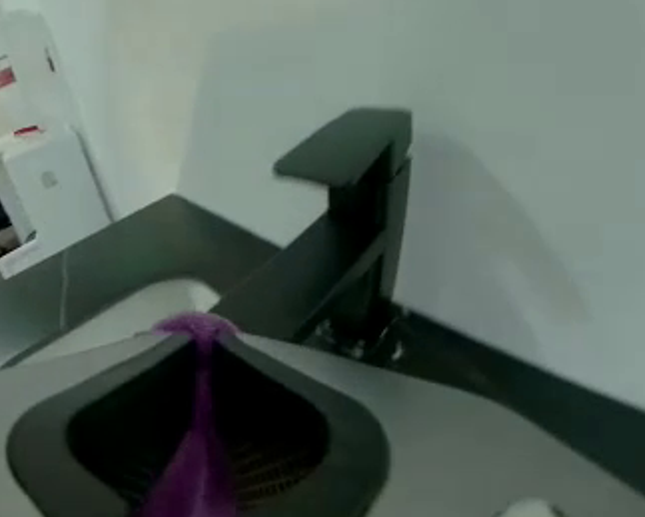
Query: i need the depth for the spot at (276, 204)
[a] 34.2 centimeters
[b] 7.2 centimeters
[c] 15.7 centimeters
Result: a
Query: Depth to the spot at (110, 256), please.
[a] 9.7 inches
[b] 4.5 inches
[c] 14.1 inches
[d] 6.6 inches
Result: c
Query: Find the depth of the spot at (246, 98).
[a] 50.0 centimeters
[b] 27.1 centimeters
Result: b
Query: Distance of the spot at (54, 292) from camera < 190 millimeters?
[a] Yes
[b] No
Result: b
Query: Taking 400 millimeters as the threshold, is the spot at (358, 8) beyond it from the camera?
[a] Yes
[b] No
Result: b
